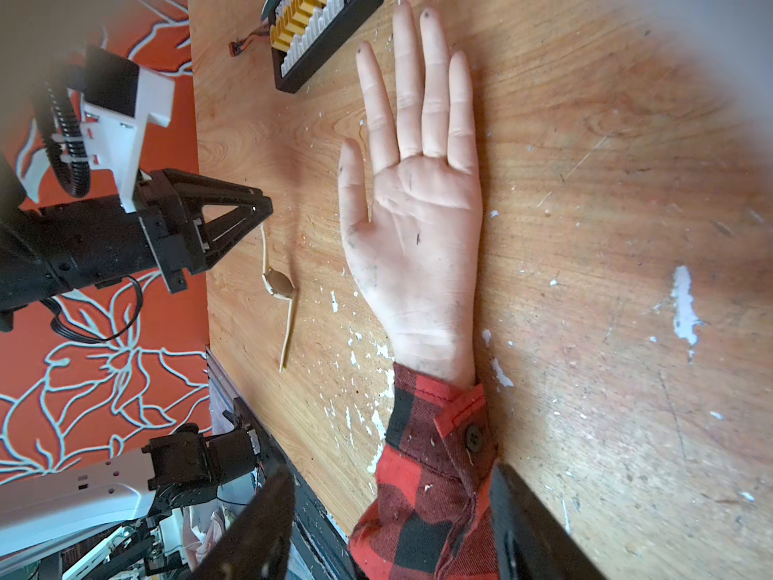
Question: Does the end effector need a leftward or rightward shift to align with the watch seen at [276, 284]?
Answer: left

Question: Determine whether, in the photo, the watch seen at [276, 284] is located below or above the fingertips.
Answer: above

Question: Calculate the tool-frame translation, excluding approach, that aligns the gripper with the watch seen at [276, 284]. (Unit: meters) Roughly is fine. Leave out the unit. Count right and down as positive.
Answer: -0.14, 0.08

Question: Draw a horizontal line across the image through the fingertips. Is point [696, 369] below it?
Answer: no

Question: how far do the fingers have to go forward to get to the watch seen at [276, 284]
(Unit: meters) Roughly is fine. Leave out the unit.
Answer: 0.29

